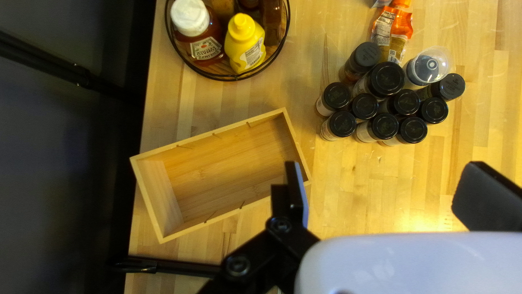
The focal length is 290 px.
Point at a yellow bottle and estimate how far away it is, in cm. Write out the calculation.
Location: (245, 50)
Opposite edges: (224, 44), (263, 42)
Span in pixels = sqrt((263 - 224)**2 + (44 - 42)**2) = 39 px
Actual span ~ 6.6 cm
Distance from the camera = focal length * actual span / span in pixels = 290 * 6.6 / 39 = 49.1 cm
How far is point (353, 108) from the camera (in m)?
0.470
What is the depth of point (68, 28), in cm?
58.7
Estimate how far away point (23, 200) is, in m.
0.499
